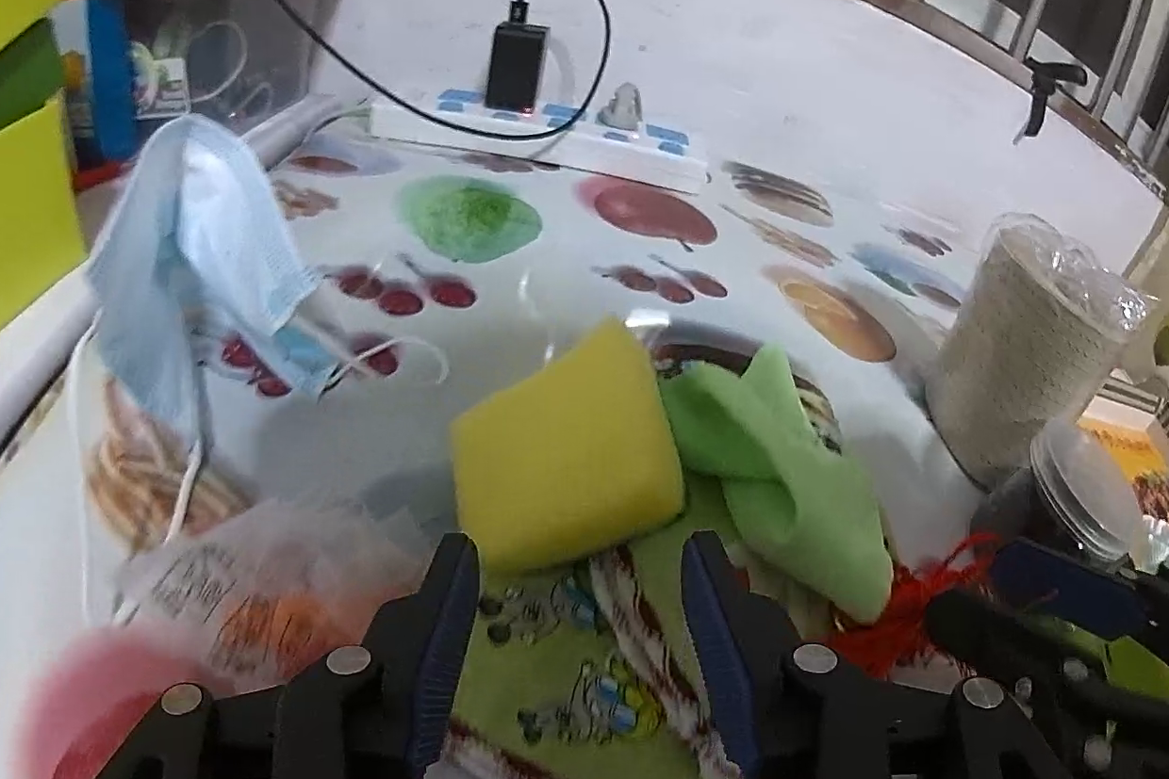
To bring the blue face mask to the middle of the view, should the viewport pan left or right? left
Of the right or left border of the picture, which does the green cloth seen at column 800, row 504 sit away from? left
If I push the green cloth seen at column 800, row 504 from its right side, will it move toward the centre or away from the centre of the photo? toward the centre
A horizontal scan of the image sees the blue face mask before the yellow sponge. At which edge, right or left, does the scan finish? right
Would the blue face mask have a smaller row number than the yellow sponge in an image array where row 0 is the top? yes
